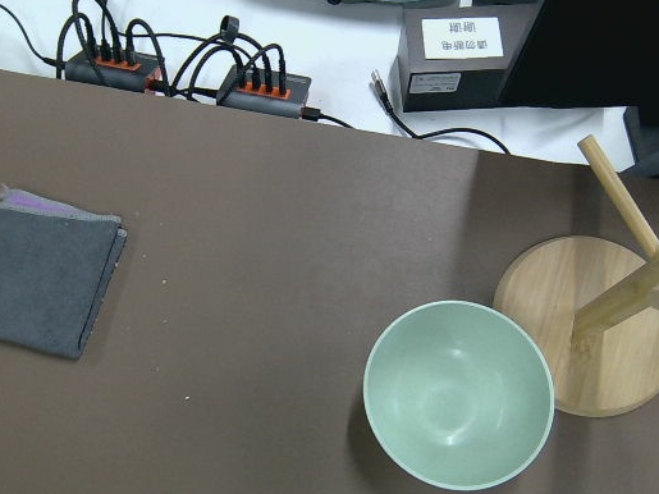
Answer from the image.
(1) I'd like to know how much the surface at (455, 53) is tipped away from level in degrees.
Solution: 3
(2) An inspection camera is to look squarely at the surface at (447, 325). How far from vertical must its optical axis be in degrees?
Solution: 56
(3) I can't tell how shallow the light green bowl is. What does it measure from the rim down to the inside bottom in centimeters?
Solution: 4.6
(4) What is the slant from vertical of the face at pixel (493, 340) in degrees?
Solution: 35
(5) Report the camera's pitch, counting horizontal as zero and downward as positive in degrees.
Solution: 68
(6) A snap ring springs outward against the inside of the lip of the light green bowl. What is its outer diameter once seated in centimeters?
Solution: 12.5
